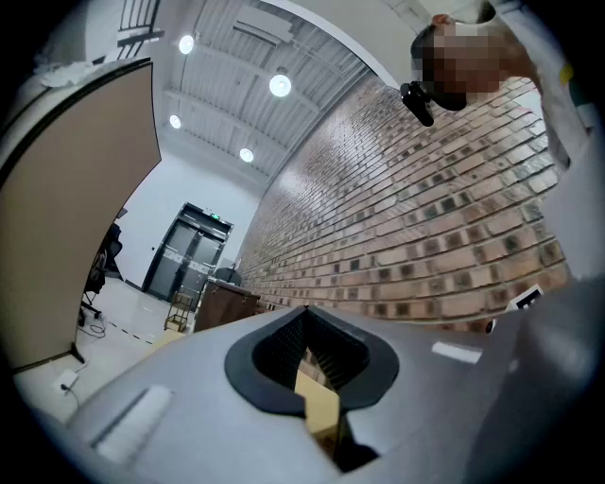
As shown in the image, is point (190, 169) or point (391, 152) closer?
point (391, 152)

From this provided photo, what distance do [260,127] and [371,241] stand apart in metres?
5.968

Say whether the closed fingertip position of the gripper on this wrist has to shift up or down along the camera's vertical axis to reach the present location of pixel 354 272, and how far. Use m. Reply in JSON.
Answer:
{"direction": "down", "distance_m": 0.085}

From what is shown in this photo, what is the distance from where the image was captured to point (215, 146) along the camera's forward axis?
17.290 feet

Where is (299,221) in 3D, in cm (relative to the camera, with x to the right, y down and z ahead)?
(-3.5, -16.0, 129.2)

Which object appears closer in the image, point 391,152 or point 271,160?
point 391,152

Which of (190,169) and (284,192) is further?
(190,169)

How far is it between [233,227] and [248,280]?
12.577 ft

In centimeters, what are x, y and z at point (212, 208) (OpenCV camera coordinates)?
(-343.9, -116.4, 481.6)

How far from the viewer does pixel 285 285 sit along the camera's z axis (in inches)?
38.58

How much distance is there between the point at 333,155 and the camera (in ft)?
4.262

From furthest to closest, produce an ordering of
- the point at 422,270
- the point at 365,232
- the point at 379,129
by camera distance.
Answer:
the point at 379,129 → the point at 365,232 → the point at 422,270

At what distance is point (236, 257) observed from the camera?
468.6 cm

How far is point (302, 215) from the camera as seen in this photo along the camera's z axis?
51.16 inches

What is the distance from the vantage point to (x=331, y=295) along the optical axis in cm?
60.3

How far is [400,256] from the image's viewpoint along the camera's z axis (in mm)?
420

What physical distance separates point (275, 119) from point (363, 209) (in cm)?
545.0

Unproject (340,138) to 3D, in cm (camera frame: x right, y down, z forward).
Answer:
(41.3, -110.3, 134.4)

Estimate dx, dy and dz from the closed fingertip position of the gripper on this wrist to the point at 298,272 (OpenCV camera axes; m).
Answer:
(-0.039, 0.168, 0.809)

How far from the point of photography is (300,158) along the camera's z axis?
9.229 feet

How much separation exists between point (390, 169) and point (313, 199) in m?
0.722

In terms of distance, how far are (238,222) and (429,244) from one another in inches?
227.88

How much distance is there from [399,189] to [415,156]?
0.624ft

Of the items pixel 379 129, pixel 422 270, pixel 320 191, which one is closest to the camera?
pixel 422 270

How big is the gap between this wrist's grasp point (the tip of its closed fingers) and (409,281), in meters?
0.407

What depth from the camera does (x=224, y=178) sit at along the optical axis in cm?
535.9

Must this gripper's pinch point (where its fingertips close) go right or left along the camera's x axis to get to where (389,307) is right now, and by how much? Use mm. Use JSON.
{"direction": "right", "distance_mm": 260}
